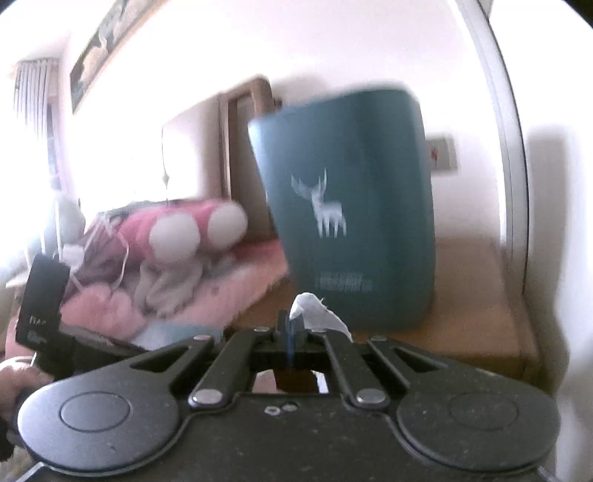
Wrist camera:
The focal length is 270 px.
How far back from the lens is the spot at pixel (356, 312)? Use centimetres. ~34.2 centimetres
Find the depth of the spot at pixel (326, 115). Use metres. ~0.255 metres
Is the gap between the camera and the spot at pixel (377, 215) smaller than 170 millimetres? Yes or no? no
